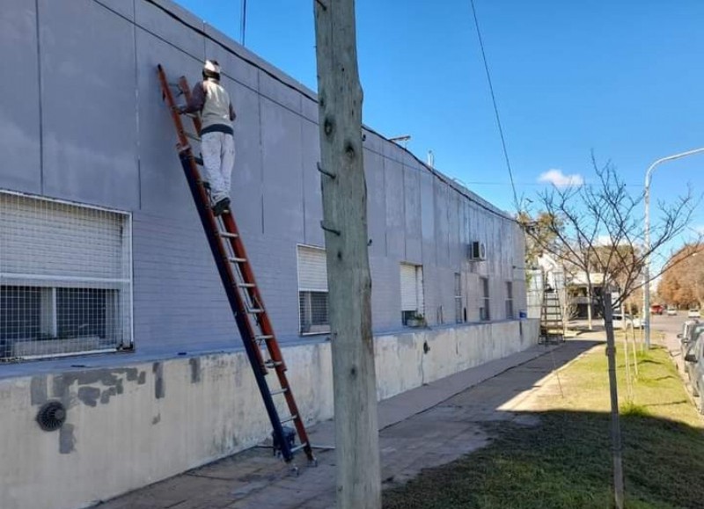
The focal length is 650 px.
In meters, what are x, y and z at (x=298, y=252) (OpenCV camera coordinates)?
(-0.87, -0.03, 10.64)

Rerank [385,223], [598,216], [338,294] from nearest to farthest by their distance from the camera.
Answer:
1. [338,294]
2. [598,216]
3. [385,223]

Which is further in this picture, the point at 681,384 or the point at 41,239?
the point at 681,384

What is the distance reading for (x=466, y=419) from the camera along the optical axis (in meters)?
10.4

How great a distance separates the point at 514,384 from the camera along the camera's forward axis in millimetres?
14836

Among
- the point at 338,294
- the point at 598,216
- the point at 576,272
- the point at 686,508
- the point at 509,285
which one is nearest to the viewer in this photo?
the point at 338,294

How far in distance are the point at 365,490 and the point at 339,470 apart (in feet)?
0.66

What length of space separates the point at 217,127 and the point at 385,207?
7148 mm

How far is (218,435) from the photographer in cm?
765

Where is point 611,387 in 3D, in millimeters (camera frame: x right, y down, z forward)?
(2370, 1215, 5969)

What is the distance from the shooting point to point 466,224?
20.7m

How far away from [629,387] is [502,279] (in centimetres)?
1255

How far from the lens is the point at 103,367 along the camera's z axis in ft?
20.1

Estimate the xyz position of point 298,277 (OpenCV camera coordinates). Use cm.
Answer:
(-86, 37, 1052)

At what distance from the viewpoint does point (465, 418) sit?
10453mm

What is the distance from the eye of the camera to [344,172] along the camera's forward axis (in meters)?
4.29

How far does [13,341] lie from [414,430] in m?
5.70

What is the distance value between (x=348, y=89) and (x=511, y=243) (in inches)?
938

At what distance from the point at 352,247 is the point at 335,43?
1383mm

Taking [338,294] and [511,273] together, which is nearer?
[338,294]

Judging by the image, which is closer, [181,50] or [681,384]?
[181,50]

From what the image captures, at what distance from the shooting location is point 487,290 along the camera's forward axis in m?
22.8

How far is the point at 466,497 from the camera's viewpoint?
582 cm
